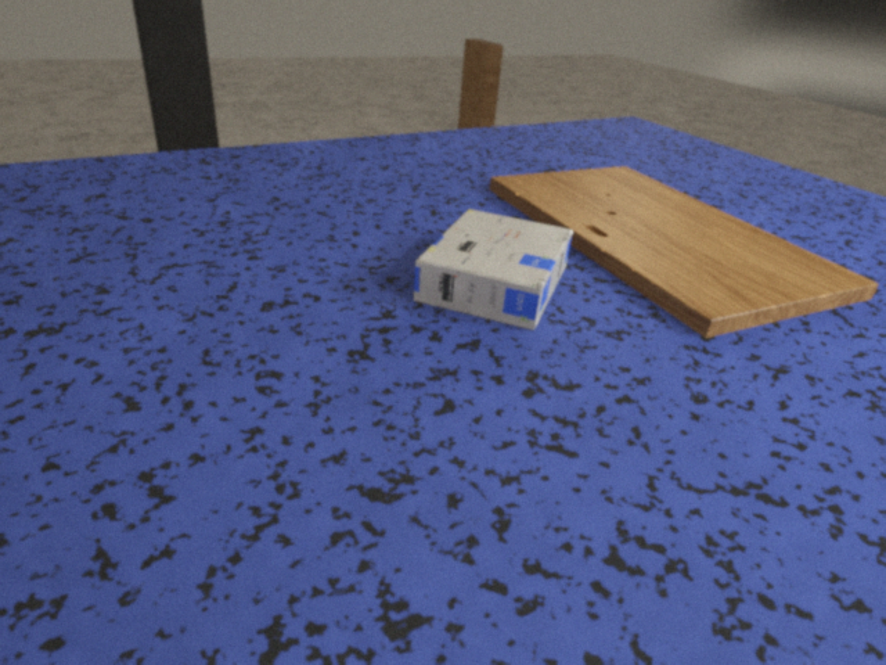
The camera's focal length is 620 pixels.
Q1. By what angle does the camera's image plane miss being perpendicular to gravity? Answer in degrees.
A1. 58°

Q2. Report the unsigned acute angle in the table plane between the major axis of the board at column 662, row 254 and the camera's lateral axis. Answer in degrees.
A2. 65°

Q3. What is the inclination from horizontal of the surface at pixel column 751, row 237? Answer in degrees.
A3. 0°

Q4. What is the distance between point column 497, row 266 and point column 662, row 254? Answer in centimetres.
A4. 10 centimetres

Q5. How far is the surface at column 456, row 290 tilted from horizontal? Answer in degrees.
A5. 90°

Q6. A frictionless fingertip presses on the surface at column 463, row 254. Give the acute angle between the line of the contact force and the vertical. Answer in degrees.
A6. 0°

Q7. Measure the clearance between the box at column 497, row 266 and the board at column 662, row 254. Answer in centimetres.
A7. 2 centimetres

